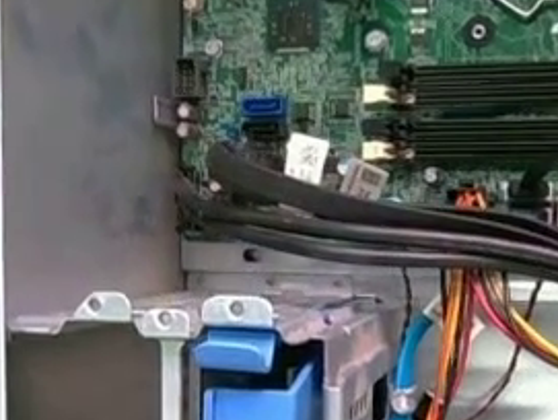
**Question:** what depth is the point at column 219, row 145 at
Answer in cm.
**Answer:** 28.4

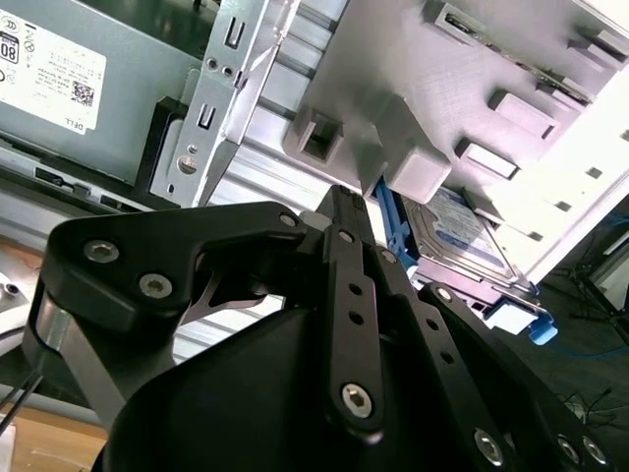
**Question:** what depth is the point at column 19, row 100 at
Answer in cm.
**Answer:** 18.8

